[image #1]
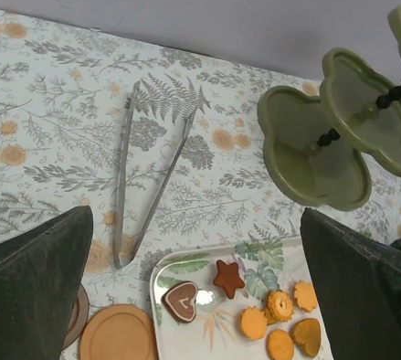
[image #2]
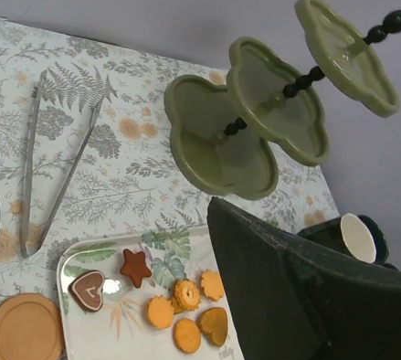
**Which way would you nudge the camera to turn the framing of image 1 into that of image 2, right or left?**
Right

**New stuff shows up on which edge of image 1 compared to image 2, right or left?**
Left

